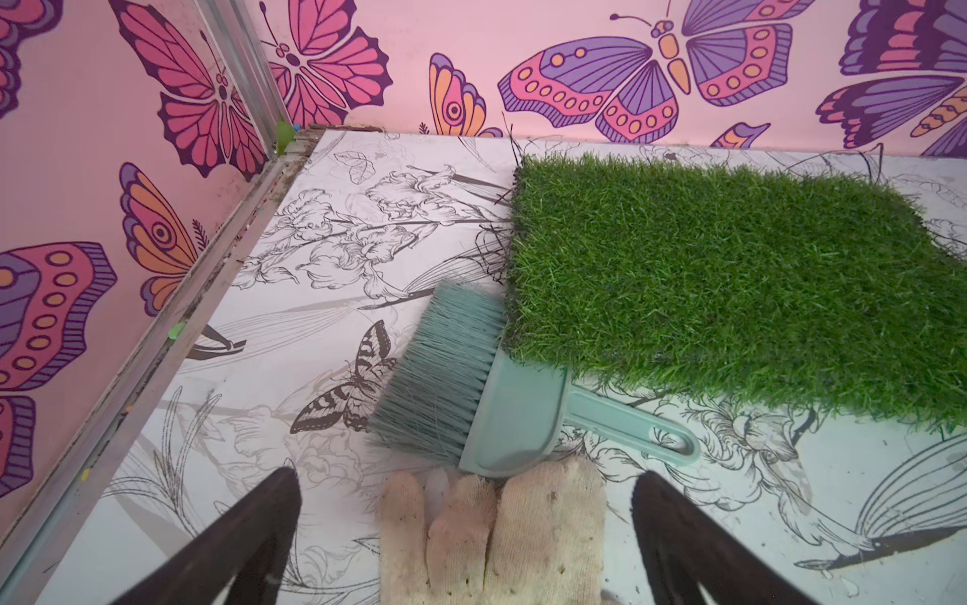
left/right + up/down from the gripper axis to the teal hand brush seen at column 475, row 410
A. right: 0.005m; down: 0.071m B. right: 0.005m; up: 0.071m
A. right: 0.005m; down: 0.071m
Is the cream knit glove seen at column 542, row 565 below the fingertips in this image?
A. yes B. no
A. yes
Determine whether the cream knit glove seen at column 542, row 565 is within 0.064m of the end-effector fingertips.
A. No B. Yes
A. No
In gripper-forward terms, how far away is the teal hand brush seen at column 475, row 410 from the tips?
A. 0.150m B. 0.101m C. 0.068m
B. 0.101m
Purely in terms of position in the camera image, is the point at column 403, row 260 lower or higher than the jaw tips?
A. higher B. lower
A. higher
